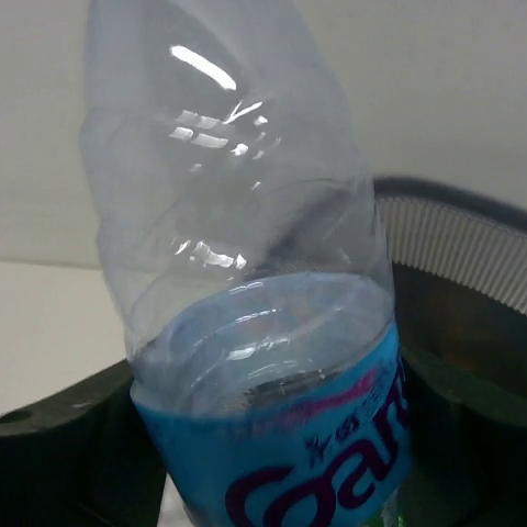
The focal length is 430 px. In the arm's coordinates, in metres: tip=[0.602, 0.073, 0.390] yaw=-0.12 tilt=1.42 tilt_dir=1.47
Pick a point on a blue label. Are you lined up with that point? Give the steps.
Blue label: at (316, 460)
Spot straight below the gripper: (336, 479)
Offset right in the picture ≈ 0.015 m (as if seen from straight overhead; perspective puts the point's pixel left of the landing spot)
Offset up in the picture ≈ -0.049 m (as if seen from straight overhead; perspective puts the point's pixel above the landing spot)
Picture right, in the arm's axes = (cos(yaw), sin(yaw)) = (cos(-0.12), sin(-0.12)) = (0.993, -0.120)
Picture up, in the arm's axes = (-sin(yaw), cos(yaw)) = (0.120, 0.993)
Move = offset right × picture right + offset up × picture up = 0.015 × (0.993, -0.120) + (-0.049) × (0.120, 0.993) = (0.009, -0.050) m
Target = tip + move = (0.602, 0.073) + (0.009, -0.050) = (0.611, 0.023) m
Distance to move = √(0.009² + (-0.050)²) = 0.051 m
Lined up (within 0.02 m)? 0.051 ≥ 0.02, so no
